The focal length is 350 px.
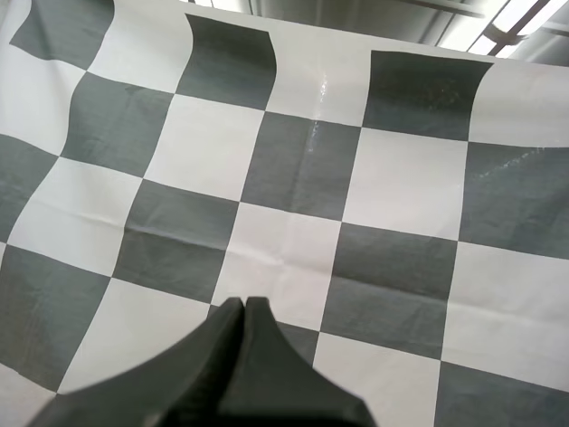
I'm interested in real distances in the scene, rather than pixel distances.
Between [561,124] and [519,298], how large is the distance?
258mm

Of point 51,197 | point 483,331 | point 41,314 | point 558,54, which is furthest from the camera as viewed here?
point 558,54

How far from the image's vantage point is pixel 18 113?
57.7 cm

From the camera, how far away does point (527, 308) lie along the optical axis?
1.443 ft

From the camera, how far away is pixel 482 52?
2.205 meters

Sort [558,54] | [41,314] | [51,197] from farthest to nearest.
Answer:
[558,54]
[51,197]
[41,314]

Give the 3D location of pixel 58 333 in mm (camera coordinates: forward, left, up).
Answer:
(477, 311, -165)

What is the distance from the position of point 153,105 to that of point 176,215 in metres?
0.199

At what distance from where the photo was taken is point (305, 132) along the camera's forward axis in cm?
55.4

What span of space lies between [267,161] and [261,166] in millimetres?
12

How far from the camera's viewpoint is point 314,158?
1.771 ft

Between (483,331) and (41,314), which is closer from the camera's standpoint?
(483,331)

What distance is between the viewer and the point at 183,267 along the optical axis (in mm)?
508

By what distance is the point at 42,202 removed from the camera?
0.533 meters

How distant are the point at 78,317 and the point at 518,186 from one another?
25.15 inches

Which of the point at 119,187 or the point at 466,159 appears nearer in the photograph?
the point at 466,159

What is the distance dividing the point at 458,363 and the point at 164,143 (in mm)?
527

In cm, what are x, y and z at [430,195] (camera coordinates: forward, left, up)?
(49.8, -20.7, 2.5)

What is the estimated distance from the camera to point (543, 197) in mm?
469

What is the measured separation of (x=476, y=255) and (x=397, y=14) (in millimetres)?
2342

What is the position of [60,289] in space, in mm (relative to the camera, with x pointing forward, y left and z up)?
(497, 320, -109)

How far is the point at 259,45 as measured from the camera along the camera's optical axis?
1.868 feet

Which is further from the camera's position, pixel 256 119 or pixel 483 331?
pixel 256 119
